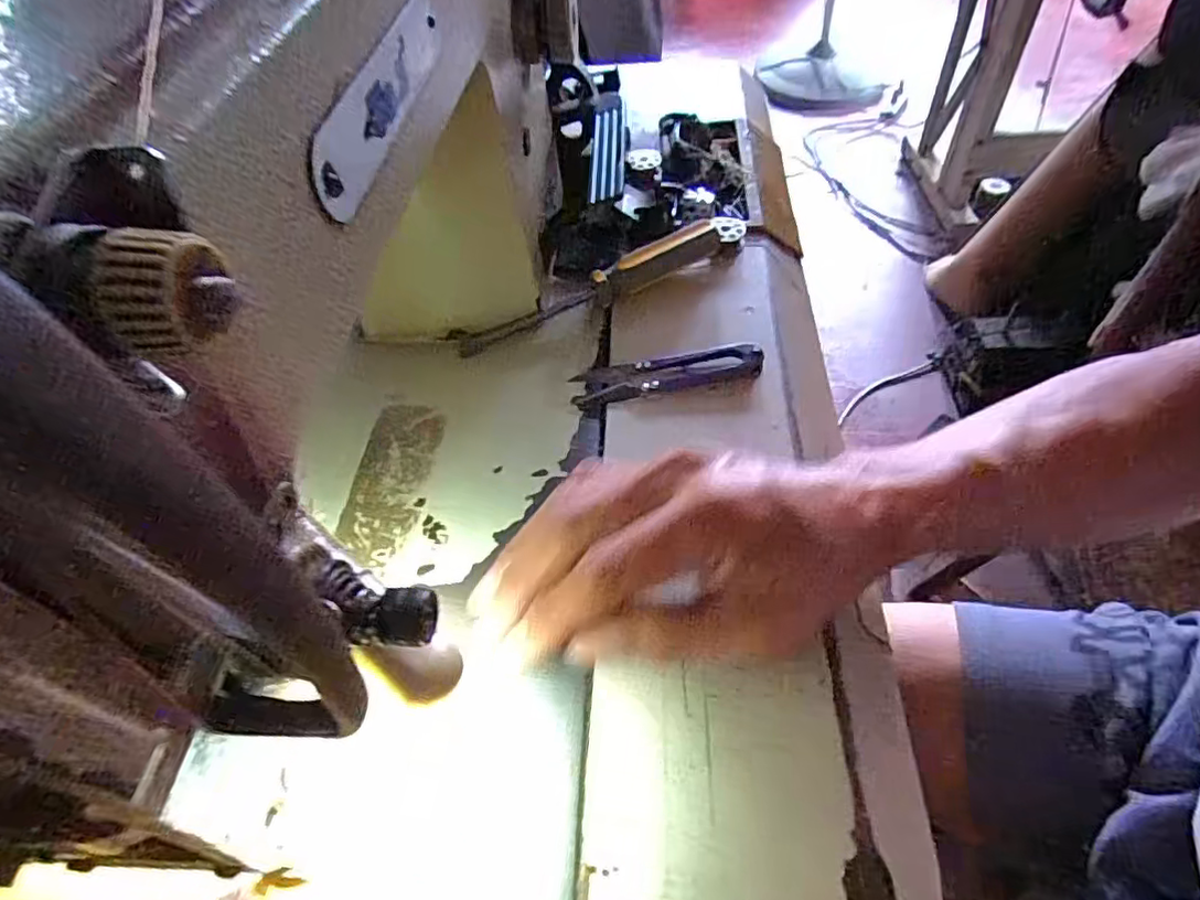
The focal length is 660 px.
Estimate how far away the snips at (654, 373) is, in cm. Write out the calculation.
Opposite edges: (571, 398), (764, 361)
Real span across the line of sight ≈ 10.4 cm
Span in the image = sqrt((764 - 571)^2 + (398 - 361)^2) = 197 px
Depth = focal length * real span / span in the image = 660 * 10.4 / 197 = 34.8 cm
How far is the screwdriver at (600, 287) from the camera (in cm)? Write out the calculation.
Opposite edges: (458, 353), (740, 223)
Real span across the line of sight ≈ 18.2 cm
Span in the image = sqrt((740 - 458)^2 + (353 - 223)^2) = 311 px
Depth = focal length * real span / span in the image = 660 * 18.2 / 311 = 38.6 cm
